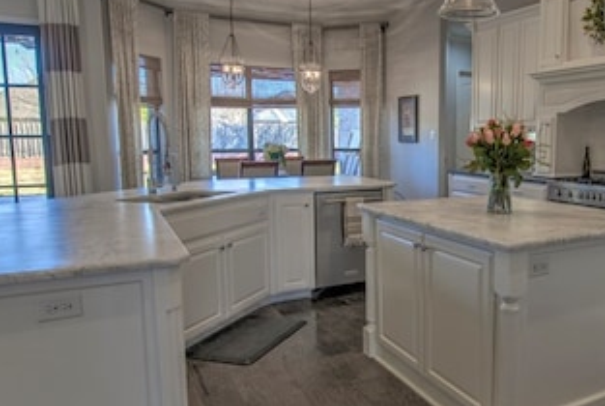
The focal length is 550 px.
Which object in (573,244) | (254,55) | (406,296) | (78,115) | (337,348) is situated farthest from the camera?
(254,55)

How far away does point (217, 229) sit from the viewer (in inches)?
144

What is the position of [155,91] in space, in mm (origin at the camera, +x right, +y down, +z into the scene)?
(-1787, -1434, 7672)

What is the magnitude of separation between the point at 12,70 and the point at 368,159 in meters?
4.34

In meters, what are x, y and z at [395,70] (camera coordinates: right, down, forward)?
(1.35, -1.88, 7.68)

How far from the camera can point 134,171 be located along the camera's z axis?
694 centimetres

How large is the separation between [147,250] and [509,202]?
1.63 metres

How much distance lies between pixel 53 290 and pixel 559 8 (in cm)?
417

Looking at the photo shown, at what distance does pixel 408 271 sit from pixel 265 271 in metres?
1.72

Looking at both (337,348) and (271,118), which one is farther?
(271,118)

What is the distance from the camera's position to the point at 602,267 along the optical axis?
215cm

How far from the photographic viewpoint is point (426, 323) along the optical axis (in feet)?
8.43

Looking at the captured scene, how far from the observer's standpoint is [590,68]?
394 cm

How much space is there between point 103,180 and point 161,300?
170 inches

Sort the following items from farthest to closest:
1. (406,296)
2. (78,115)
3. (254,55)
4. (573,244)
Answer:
(254,55), (78,115), (406,296), (573,244)

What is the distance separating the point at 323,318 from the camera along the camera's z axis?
3.94 metres

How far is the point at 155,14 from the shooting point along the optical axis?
760cm

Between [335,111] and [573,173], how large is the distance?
443 cm

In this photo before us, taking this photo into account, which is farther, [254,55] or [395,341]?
[254,55]

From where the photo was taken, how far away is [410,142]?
7399 millimetres

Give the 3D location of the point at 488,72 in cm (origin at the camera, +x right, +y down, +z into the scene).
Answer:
(196, -138, 547)

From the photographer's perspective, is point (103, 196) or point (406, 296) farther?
point (103, 196)

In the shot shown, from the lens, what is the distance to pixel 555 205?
2.76 m
